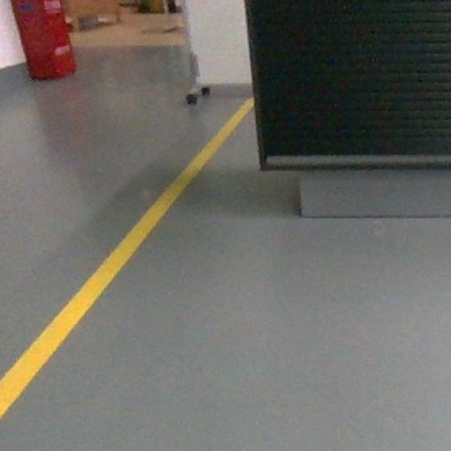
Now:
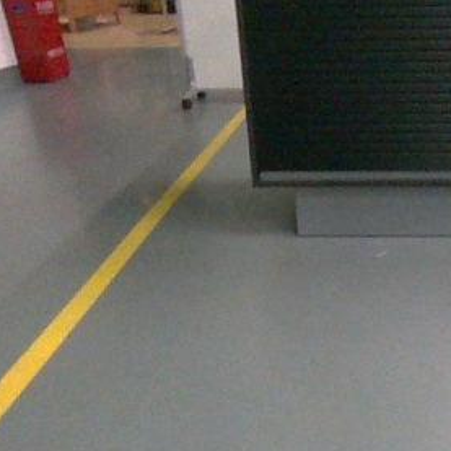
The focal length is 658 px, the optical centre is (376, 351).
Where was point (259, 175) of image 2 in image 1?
[266, 159]
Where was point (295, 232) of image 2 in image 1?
[299, 213]
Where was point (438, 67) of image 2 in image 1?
[433, 58]
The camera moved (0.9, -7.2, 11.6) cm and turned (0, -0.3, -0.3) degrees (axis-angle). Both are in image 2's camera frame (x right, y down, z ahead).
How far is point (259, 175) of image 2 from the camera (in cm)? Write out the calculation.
Same point in image 1: (266, 159)
Lens distortion: small
With the camera's turn undone = (266, 159) rotated by (0, 0.3, 0.3) degrees = (271, 159)
Parallax in y = 159 - 175 = -16 px
Pixels from centre = 159 - 351 = -192 px
Depth = (focal length · move down - pixels from centre · move ahead) / parallax = (658 · (-7.2) - (-192) · 11.6) / (-16) = (-4737.6 - (-2227.2)) / (-16) = -2510.4 / (-16) = 156.9 cm
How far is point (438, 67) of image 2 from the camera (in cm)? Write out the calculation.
Same point in image 1: (433, 58)
Lens distortion: small
With the camera's turn undone = (433, 58) rotated by (0, 0.3, 0.3) degrees = (438, 58)
Parallax in y = 58 - 67 = -9 px, too small to triangulate
Depth ≈ 141.5 cm
